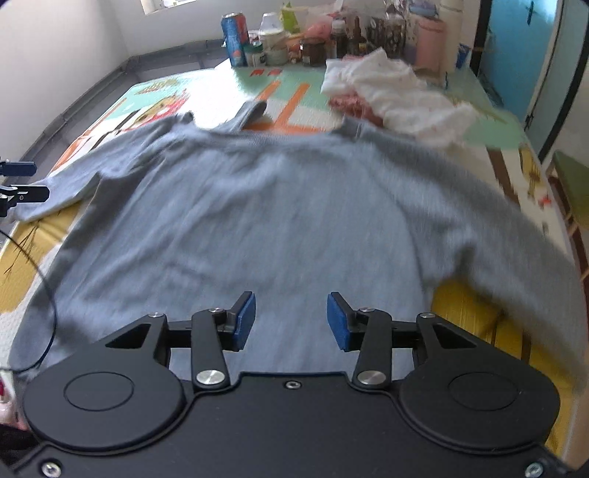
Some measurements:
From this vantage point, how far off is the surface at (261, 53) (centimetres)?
~61.2 cm.
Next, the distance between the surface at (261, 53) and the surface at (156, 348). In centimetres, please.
~76.3 cm.
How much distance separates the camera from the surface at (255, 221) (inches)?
~12.3 in.
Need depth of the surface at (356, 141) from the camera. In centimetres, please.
~38.6 cm.
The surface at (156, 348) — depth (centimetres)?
~6.8 cm.
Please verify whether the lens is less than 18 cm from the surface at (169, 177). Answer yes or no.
No.
